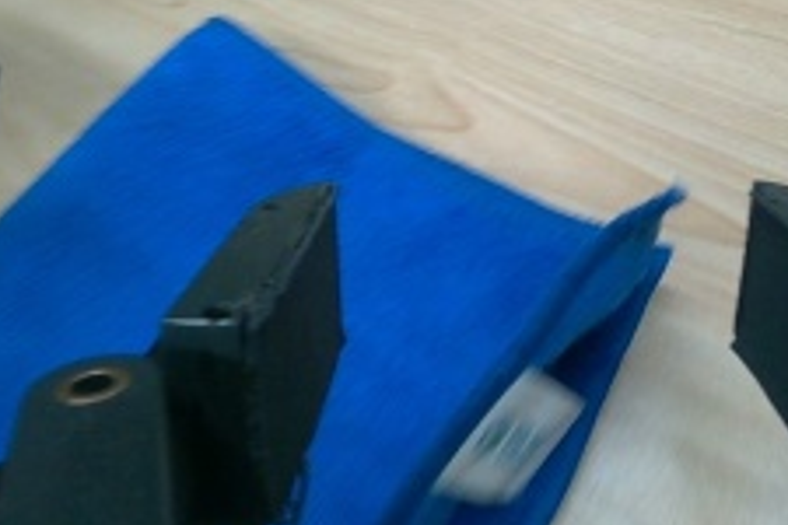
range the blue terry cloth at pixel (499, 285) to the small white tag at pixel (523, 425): 3 cm
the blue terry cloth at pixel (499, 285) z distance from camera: 16 cm
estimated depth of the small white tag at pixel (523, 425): 13 cm
